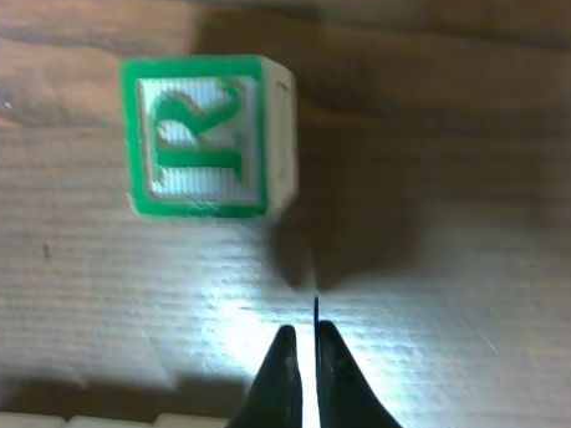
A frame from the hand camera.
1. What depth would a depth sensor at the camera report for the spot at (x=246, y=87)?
It's about 7.2 cm away.
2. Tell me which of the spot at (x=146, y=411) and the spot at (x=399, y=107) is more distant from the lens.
The spot at (x=146, y=411) is further.
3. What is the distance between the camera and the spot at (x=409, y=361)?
That's 11.2 cm.
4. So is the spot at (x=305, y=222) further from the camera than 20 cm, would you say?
No.
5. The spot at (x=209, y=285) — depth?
The spot at (x=209, y=285) sits about 11.6 cm away.
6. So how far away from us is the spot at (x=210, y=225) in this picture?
11.1 cm, roughly.
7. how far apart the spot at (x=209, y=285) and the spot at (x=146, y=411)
About 5.0 cm, straight-line.
